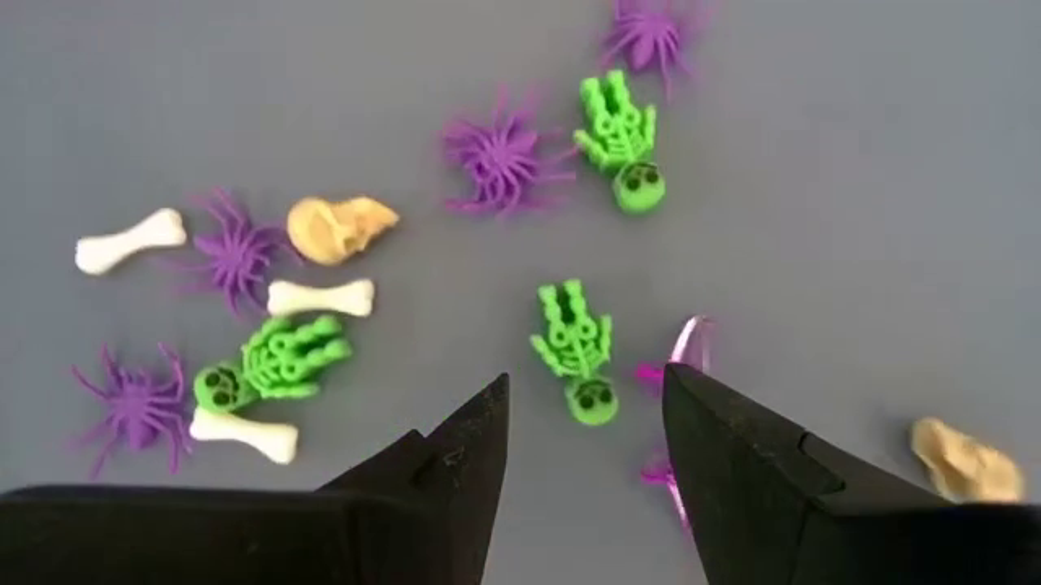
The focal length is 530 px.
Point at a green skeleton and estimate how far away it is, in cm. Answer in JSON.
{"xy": [615, 145], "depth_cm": 12.6}
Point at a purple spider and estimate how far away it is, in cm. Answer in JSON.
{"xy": [142, 403], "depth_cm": 12.5}
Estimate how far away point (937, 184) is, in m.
0.139
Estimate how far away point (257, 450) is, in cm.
12.8
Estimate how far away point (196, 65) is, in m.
0.133
